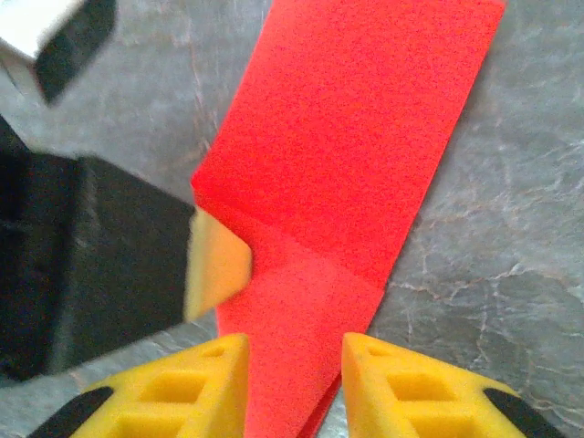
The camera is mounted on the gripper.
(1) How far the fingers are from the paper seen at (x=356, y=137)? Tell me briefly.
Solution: It measures 8.1 cm.
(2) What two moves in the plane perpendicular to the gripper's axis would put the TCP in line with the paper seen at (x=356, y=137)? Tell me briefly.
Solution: Move 2.3 cm to the right and 4.0 cm up.
